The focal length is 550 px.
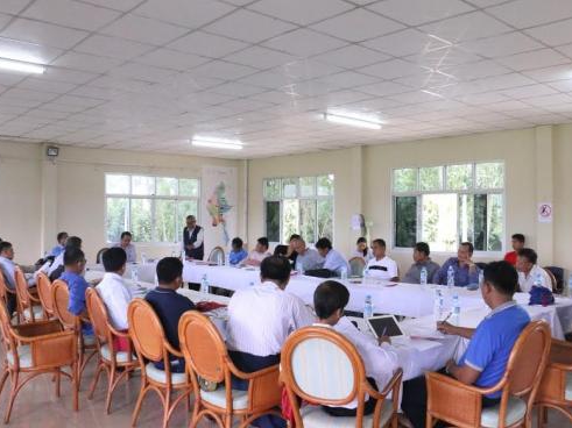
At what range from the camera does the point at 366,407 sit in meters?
2.54

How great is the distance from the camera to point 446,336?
3103mm

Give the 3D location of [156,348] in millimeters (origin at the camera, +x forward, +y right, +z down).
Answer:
(3228, -748, 780)

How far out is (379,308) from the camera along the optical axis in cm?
531

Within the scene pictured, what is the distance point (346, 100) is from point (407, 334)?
4.28 meters

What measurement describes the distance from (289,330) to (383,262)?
3844mm

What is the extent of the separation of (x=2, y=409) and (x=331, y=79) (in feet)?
13.8

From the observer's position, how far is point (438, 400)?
2.67m

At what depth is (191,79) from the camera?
592 centimetres

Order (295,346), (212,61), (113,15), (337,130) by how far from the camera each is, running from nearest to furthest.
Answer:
(295,346)
(113,15)
(212,61)
(337,130)

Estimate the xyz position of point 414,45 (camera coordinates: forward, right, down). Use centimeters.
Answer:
(469, 110, -144)

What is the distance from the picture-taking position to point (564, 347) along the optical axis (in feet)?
11.3

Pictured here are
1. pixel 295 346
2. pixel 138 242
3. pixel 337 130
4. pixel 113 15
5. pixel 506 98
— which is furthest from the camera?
pixel 138 242

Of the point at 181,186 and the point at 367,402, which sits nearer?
the point at 367,402

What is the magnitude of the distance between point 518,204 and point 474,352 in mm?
6915

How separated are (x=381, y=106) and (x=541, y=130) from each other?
2963mm

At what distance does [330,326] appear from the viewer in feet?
8.29

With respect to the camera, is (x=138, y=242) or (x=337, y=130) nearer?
(x=337, y=130)

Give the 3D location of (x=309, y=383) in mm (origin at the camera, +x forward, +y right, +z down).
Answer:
(2500, 106, 768)

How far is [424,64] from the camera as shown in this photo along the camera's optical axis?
17.2 ft

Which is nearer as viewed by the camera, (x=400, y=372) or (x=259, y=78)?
(x=400, y=372)

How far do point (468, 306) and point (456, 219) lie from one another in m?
5.29

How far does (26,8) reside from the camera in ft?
13.0
